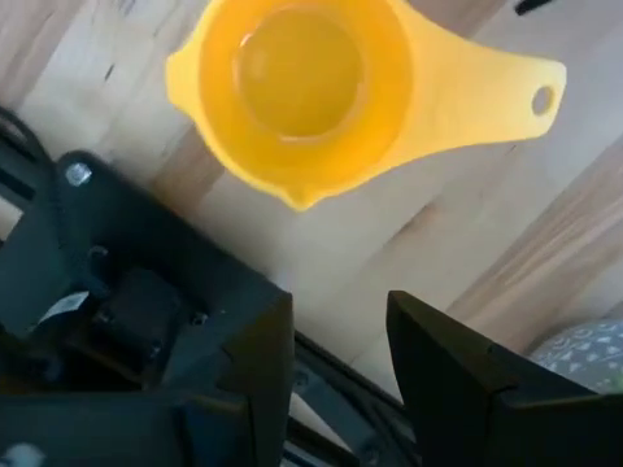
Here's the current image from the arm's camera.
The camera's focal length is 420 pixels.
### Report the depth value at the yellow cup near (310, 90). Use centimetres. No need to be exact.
19 centimetres.

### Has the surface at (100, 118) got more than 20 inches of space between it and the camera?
Nope.

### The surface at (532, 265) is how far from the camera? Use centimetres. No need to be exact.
24 centimetres.

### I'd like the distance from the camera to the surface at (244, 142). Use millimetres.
172 millimetres.

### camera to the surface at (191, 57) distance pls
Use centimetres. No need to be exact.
14 centimetres.

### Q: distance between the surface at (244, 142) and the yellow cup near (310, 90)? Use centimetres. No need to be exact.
4 centimetres.

